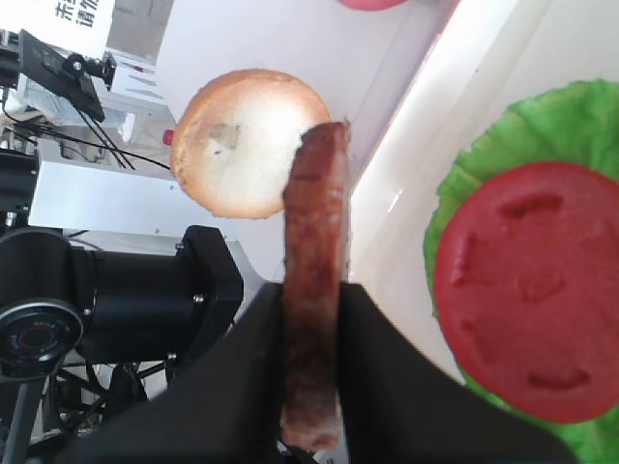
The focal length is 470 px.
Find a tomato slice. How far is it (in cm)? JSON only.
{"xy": [527, 268], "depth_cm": 16.2}
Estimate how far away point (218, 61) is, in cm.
47.4
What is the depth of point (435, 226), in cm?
20.1
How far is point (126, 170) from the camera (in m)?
0.947
